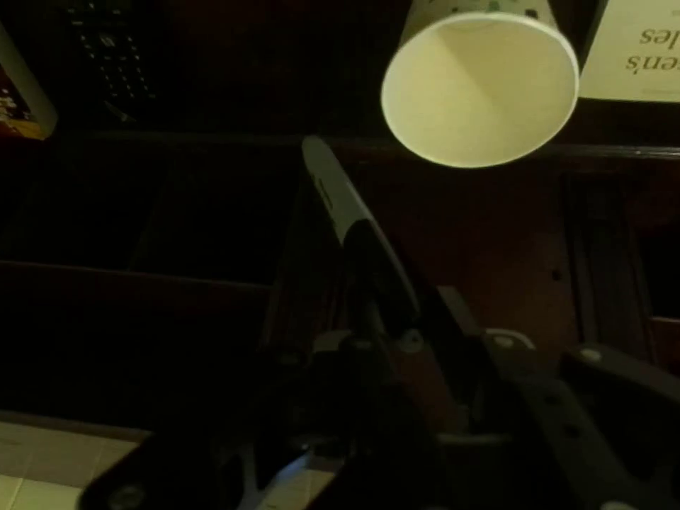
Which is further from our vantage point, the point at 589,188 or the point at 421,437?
the point at 589,188

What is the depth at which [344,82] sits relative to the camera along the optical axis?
1.260 ft

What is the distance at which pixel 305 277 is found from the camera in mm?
362

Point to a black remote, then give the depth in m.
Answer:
[116,63], 0.356 m

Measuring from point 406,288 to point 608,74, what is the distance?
0.819 feet

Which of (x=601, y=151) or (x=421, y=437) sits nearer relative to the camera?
(x=421, y=437)

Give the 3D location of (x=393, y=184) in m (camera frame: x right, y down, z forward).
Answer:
(0.043, -0.057, 0.423)

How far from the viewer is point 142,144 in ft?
1.504

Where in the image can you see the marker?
(333,185)

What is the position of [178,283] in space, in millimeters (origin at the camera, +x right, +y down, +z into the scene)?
(-121, 22, 385)

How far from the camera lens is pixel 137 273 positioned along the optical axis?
39.0cm

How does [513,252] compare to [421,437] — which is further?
[513,252]

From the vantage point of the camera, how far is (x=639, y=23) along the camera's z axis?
29.5 cm

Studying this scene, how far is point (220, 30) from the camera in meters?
0.360

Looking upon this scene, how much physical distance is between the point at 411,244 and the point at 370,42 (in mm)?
143

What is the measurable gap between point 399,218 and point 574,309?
13.7cm

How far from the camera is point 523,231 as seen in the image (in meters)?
0.378

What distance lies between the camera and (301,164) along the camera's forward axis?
437 millimetres

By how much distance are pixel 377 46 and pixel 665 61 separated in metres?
0.171
